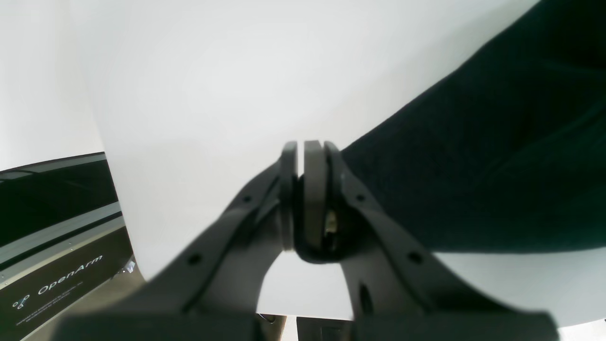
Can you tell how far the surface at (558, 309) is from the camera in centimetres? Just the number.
16.3
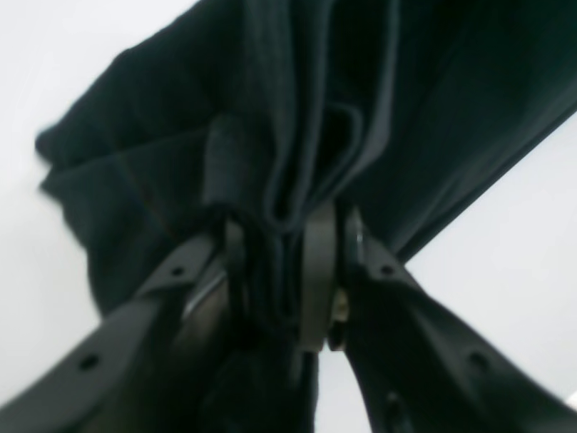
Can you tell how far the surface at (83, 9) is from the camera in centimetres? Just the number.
18.7
